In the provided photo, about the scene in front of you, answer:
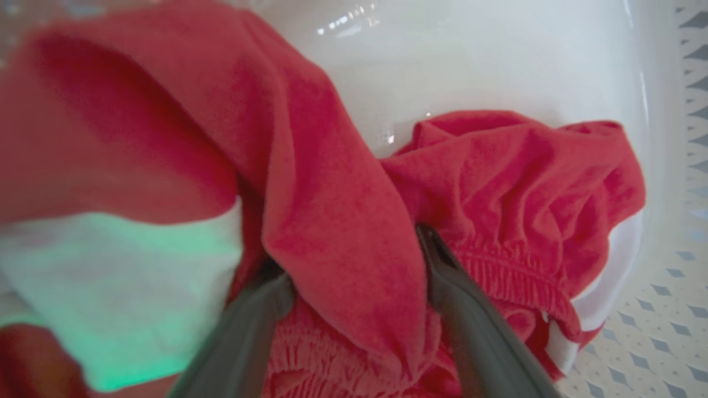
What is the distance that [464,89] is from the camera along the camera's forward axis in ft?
0.389

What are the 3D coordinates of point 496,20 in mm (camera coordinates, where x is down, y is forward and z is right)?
(-80, 111, 60)

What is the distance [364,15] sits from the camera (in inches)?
3.90

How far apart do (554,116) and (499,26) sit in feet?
0.176

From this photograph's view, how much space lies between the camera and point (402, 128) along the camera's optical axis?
0.116 m

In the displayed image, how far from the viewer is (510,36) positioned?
115 millimetres

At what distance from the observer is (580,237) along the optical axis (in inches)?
4.99

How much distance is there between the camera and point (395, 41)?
10.5 cm

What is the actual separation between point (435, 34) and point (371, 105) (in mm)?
38

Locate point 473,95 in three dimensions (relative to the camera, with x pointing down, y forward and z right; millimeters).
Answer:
(-52, 120, 53)

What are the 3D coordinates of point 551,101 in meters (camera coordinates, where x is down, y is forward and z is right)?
(-0.054, 0.129, 0.096)

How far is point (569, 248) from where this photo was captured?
12.7 centimetres

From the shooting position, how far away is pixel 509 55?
0.386 ft

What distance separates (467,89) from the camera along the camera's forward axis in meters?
0.119
